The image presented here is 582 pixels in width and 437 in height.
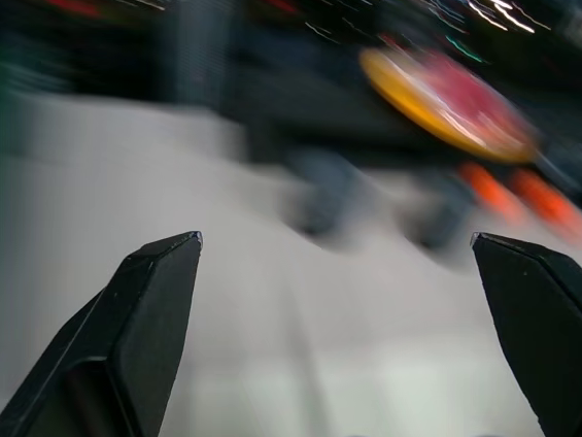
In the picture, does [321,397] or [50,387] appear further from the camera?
[321,397]

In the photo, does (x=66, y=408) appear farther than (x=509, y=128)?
No

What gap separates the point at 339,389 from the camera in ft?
0.729

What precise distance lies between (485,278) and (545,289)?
2.5 cm

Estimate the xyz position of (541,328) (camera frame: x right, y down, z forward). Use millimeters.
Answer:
(47, 21, 73)

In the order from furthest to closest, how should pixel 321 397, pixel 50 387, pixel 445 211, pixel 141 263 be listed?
pixel 445 211 → pixel 321 397 → pixel 141 263 → pixel 50 387

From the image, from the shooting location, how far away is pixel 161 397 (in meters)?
0.075

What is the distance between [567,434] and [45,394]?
0.266 feet

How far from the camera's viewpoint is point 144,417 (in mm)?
68

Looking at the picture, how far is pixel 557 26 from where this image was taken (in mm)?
868

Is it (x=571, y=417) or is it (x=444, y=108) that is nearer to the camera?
(x=571, y=417)

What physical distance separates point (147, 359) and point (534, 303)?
0.073m

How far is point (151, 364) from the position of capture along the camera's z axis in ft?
0.235

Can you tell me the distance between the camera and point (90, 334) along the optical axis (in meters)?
0.063

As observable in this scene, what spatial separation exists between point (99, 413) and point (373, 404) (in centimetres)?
18.8

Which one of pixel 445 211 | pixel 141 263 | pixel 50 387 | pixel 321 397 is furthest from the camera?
pixel 445 211

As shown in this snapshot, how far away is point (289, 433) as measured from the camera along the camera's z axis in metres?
0.196

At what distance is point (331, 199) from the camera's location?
1.117 ft

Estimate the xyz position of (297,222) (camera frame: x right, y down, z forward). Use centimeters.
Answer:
(0.5, 0.3, 33.8)

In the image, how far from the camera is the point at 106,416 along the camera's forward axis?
2.50 inches

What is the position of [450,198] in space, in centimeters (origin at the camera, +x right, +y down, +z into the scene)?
(14.2, -1.8, 35.7)

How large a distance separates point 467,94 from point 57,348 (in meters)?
0.490

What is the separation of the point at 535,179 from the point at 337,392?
389 millimetres
